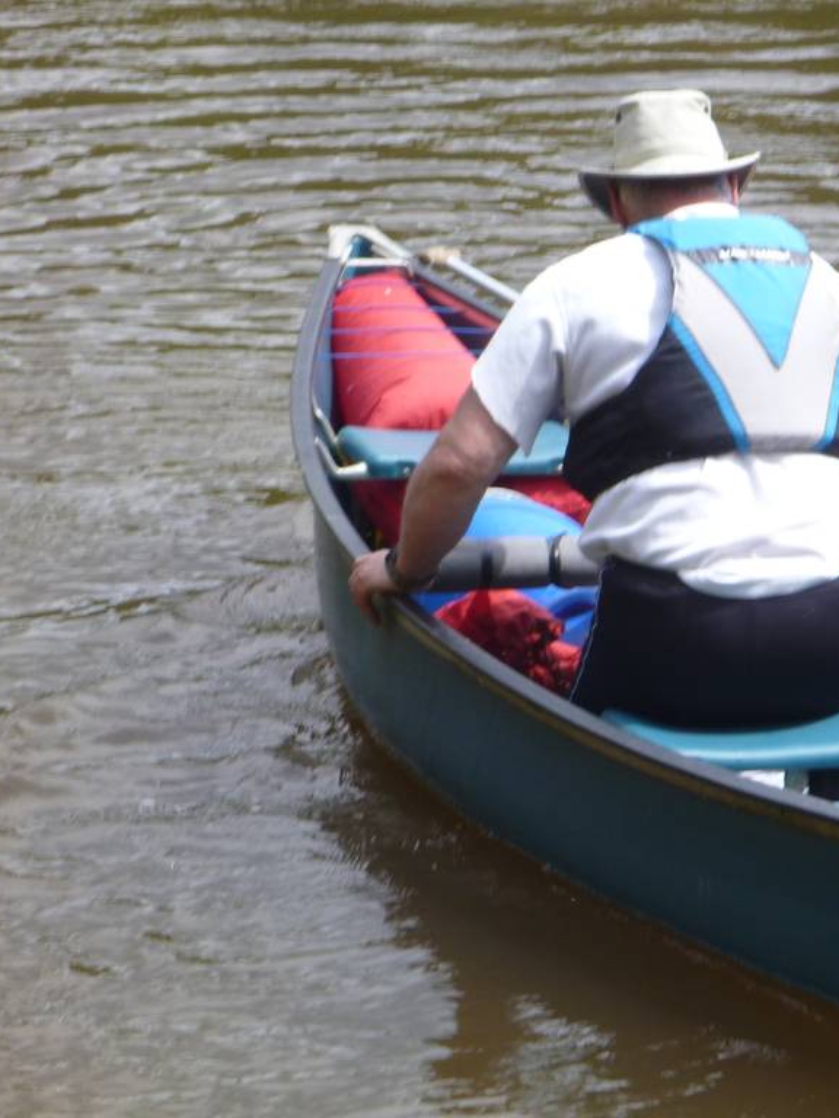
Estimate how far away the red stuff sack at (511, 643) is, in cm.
943.0
